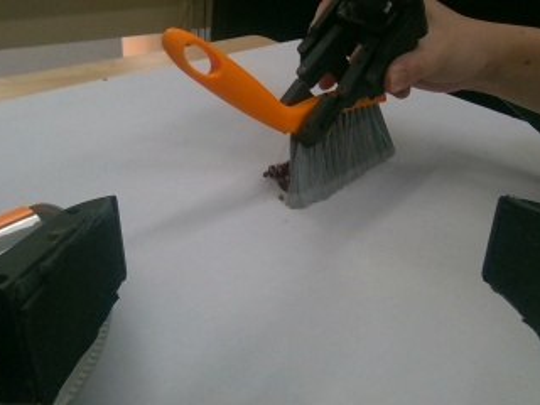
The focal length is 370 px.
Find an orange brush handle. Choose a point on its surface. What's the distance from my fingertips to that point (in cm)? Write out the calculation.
Where the fingertips would meet: at (297, 209), depth ≈ 11.2 cm
Orange brush handle: at (228, 80), depth ≈ 23.5 cm
Ahead = object depth - fingertip depth = 23.5 - 11.2 = 12.3 cm
Right of the fingertips ≈ -3.3 cm
Down from the fingertips ≈ -8.1 cm
Distance = √(ahead² + right² + down²) = √(12.3² + (-3.3)² + (-8.1)²) = 15.1 cm
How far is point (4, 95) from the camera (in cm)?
37.1
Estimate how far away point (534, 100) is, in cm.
31.7
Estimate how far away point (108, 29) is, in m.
1.48
